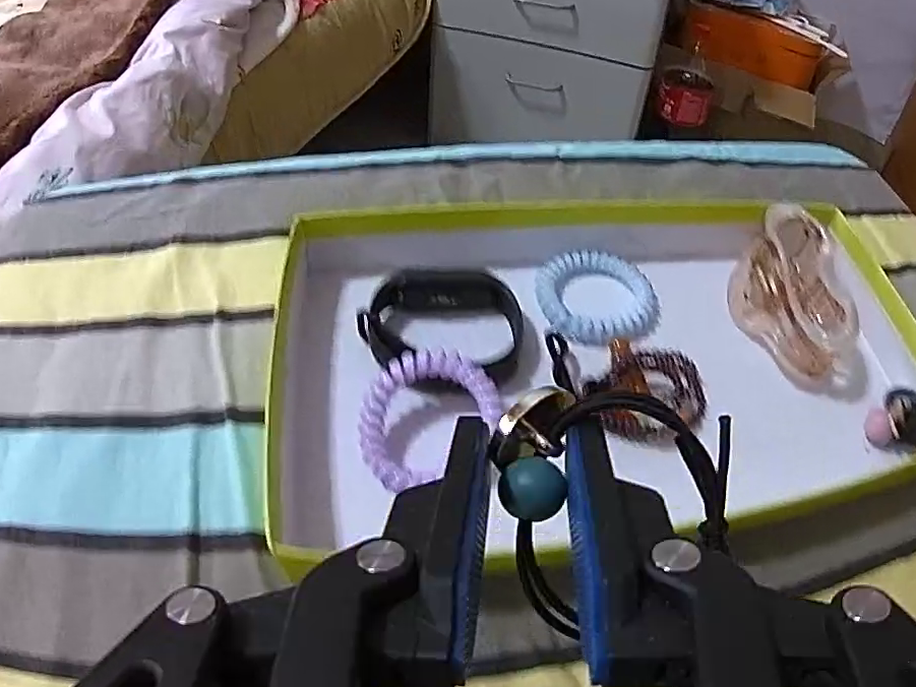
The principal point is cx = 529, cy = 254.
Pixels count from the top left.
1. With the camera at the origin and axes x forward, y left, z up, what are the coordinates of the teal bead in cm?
(11.3, -0.1, -4.0)
